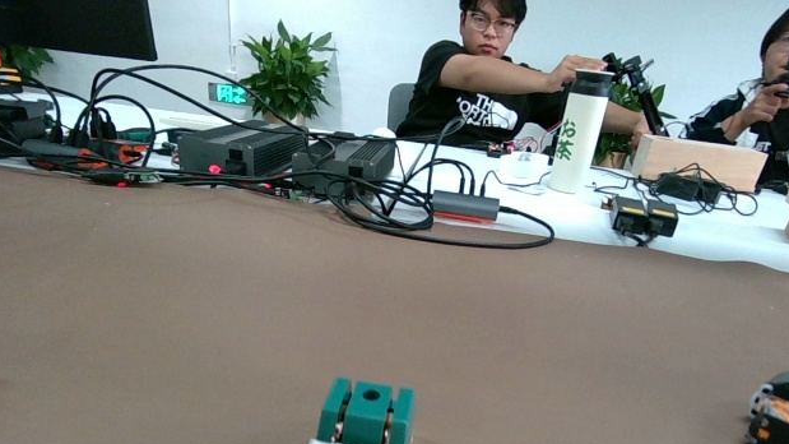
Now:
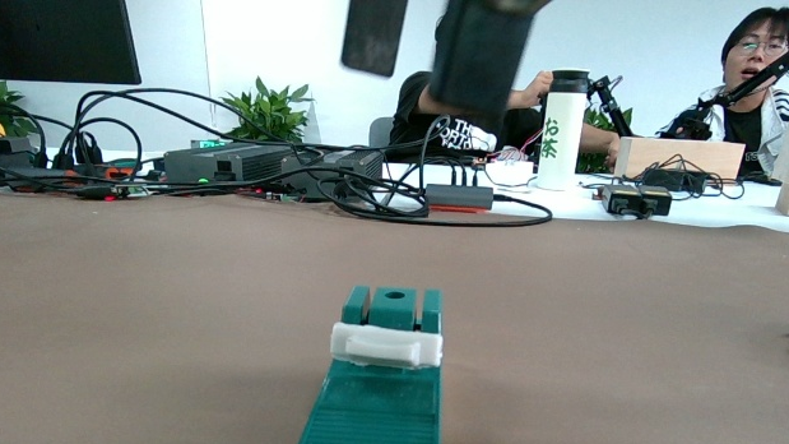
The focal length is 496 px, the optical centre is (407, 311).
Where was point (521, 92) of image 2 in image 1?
[547, 75]
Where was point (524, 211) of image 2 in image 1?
[528, 227]
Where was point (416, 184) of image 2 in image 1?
[423, 189]
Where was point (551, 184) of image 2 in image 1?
[563, 185]
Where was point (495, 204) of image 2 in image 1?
[500, 216]
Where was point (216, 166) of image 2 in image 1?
[227, 154]
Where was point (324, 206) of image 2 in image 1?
[331, 208]
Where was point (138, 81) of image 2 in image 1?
[154, 57]
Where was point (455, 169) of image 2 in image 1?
[464, 174]
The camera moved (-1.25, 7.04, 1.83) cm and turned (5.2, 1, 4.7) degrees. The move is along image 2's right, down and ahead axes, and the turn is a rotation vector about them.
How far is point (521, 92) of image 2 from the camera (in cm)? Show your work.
Match in image 1: (547, 75)
Lens distortion: small
Without the rotation = (547, 75) rotated by (-5.2, -1, -4.7) degrees = (515, 119)
Parallax in y = 119 - 92 = 27 px
Pixels from centre = 119 - 311 = -192 px
Depth = (focal length * move down - pixels from centre * move ahead) / parallax = (496 * 7.04 - (-192) * 1.83) / 27 = (3491.84 - (-351.36)) / 27 = 3843.2 / 27 = 142.3 cm
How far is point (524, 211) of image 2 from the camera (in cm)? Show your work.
Match in image 1: (528, 227)
Lens distortion: small
Without the rotation = (528, 227) rotated by (-5.2, -1, -4.7) degrees = (512, 264)
Parallax in y = 264 - 211 = 53 px
Pixels from centre = 264 - 311 = -47 px
Depth = (focal length * move down - pixels from centre * move ahead) / parallax = (496 * 7.04 - (-47) * 1.83) / 53 = (3491.84 - (-86.01)) / 53 = 3577.85 / 53 = 67.5 cm
